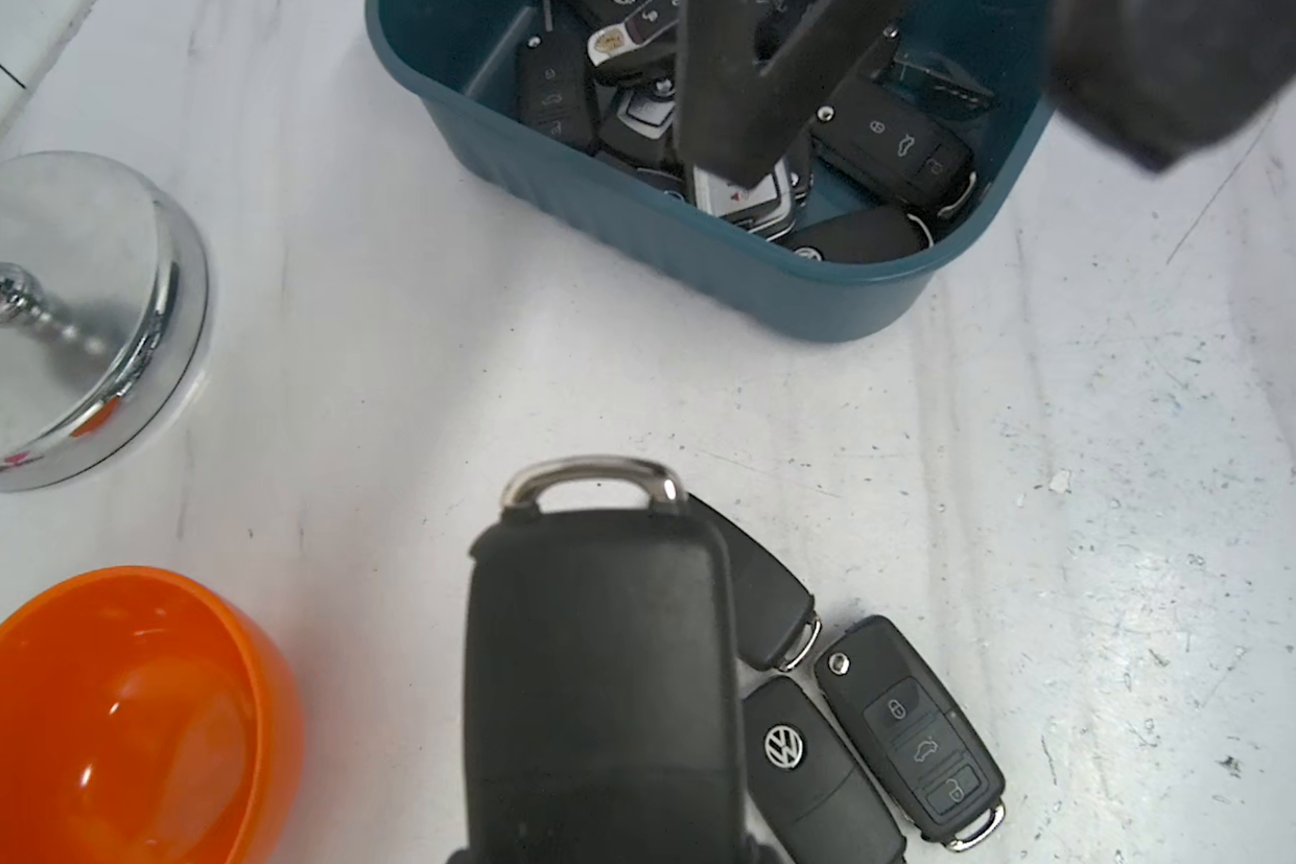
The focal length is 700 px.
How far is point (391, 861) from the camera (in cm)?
23.8
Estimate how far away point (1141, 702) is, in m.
0.229
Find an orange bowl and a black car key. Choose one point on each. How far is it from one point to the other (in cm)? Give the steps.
Orange bowl: pixel (111, 767), depth ~ 23.8 cm
Black car key: pixel (918, 745), depth ~ 21.7 cm
Difference in the image plane ~ 26.5 cm
Depth difference = 23.8 - 21.7 = 2.1 cm
Distance = sqrt(difference in the image plane**2 + depth difference**2) = sqrt(26.5**2 + 2.1**2) = 26.6 cm
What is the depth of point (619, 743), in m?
0.078
